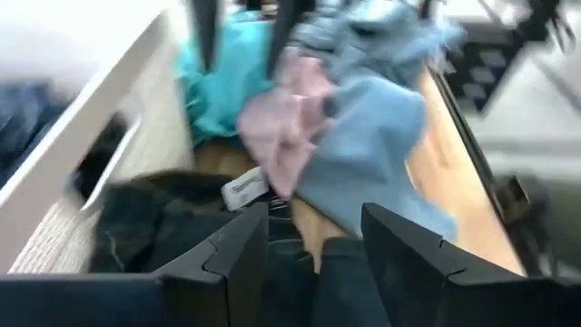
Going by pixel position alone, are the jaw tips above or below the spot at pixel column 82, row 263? Above.
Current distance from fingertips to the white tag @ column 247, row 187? 225 mm.
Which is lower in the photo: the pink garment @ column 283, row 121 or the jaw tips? The jaw tips.
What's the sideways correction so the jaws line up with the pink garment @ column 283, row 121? Left: 21 mm.
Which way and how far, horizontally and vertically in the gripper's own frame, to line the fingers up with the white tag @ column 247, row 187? Left: 61 mm, down: 78 mm.
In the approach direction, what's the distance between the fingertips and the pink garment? 234 mm.
